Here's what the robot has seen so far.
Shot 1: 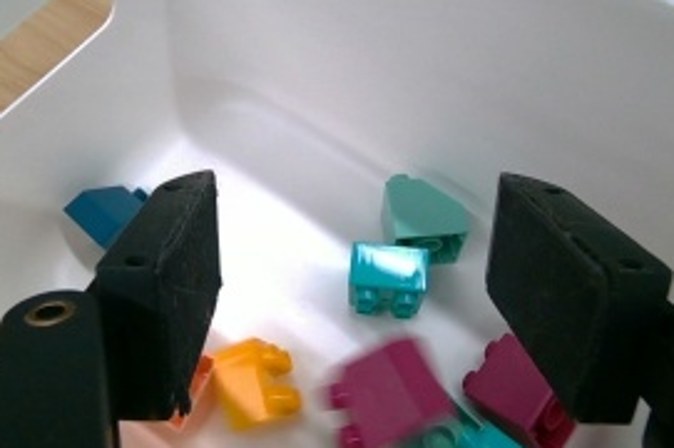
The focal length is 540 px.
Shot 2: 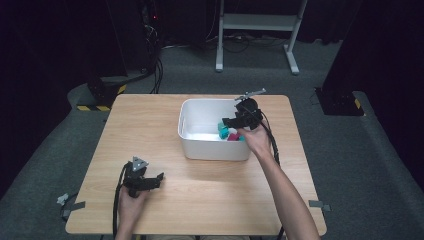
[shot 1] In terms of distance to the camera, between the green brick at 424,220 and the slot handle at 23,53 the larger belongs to the slot handle.
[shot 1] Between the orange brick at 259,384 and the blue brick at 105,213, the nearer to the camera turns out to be the orange brick.
